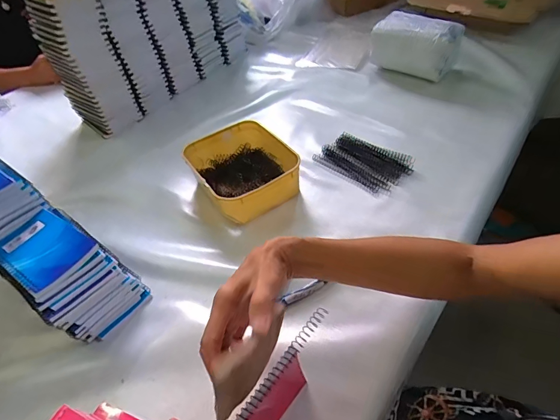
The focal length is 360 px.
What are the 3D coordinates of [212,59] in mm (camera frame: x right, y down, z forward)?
(-189, -428, 1034)

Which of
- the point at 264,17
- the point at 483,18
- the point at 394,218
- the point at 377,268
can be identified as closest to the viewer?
the point at 377,268

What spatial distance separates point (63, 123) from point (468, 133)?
0.937 metres

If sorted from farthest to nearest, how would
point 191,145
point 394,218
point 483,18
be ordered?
point 483,18
point 191,145
point 394,218

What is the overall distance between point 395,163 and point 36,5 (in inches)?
28.91

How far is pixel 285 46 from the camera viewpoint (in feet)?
3.826

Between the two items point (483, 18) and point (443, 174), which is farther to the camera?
point (483, 18)

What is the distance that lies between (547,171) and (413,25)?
79.3 centimetres

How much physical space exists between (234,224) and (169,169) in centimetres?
21.0

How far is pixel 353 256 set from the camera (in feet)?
1.261

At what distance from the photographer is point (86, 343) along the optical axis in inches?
19.25

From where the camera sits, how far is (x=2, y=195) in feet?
1.559

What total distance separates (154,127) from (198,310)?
60.9 cm

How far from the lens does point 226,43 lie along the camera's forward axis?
3.445 feet

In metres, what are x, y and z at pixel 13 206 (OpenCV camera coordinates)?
(-0.343, -0.005, 0.488)

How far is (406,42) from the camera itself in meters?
0.833

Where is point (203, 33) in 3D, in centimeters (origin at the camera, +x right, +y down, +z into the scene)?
(-20.5, -47.9, 99.0)

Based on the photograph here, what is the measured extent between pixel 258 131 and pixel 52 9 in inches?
17.07

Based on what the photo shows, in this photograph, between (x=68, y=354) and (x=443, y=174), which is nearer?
(x=68, y=354)

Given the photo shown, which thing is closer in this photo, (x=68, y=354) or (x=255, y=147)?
(x=68, y=354)

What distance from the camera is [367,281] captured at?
40.0cm

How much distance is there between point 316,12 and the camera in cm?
119.5

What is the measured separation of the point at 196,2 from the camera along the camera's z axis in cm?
94.4
